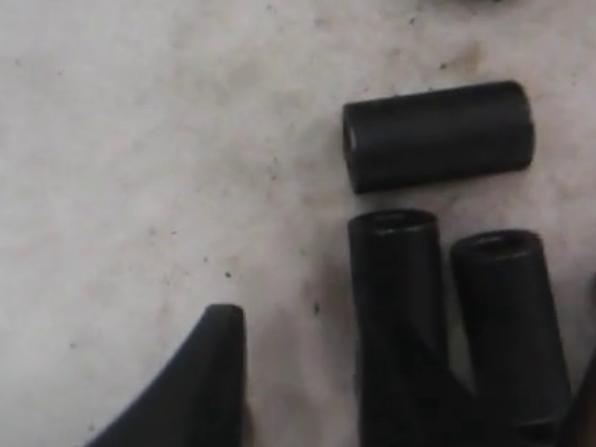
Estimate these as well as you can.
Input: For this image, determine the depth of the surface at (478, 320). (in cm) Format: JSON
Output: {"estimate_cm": 13.8}
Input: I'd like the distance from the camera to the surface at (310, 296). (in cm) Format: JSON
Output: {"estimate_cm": 15.0}
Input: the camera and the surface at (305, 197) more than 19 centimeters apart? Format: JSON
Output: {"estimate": false}
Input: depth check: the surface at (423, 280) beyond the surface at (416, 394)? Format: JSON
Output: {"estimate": true}
